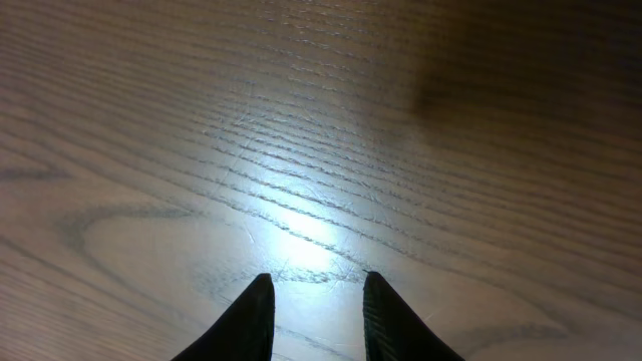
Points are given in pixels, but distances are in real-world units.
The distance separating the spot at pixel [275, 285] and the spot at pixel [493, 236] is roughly 0.11 metres.
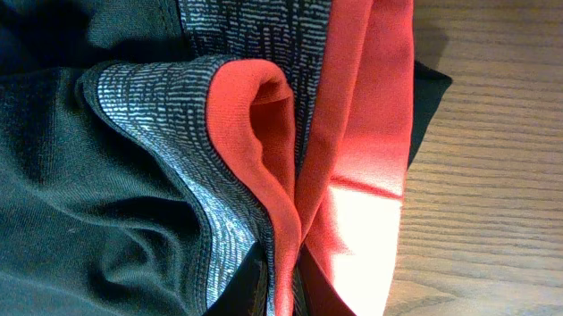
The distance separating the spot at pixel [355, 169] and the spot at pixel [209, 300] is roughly 0.09 metres.
